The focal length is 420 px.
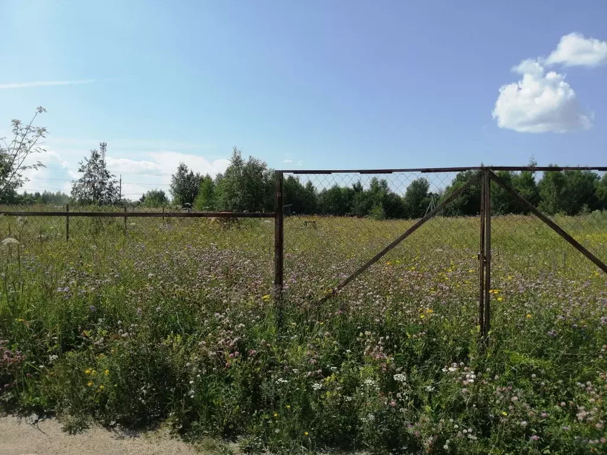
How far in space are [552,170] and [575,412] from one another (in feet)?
6.98

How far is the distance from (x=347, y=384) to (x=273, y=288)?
4.85 feet

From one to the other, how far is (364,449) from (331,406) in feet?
1.21

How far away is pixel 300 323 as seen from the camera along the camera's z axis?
4.29 metres

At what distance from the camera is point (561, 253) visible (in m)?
7.77

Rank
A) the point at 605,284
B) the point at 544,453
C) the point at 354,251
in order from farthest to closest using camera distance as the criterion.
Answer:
1. the point at 354,251
2. the point at 605,284
3. the point at 544,453

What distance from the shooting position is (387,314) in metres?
4.37

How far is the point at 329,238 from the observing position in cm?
683

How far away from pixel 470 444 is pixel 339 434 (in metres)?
0.91

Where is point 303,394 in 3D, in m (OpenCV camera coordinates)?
(0.00, 1.30, 3.25)

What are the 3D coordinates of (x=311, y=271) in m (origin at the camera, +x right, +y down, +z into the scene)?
(0.11, 0.57, 5.50)

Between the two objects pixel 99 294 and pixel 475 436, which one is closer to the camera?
pixel 475 436

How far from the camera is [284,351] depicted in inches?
146

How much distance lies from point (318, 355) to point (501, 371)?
162 centimetres

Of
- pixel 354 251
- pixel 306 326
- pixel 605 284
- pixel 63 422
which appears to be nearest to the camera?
pixel 63 422

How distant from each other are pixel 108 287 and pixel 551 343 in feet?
15.7

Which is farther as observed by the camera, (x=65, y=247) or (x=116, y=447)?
(x=65, y=247)

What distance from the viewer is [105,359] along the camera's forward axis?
3596 millimetres

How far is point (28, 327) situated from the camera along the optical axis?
4.30m

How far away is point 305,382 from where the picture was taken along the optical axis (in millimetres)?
3387

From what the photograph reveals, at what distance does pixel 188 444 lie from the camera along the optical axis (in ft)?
10.2

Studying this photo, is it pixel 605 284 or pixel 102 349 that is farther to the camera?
pixel 605 284

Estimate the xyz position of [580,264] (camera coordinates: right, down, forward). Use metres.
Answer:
(4.78, 0.64, 7.21)
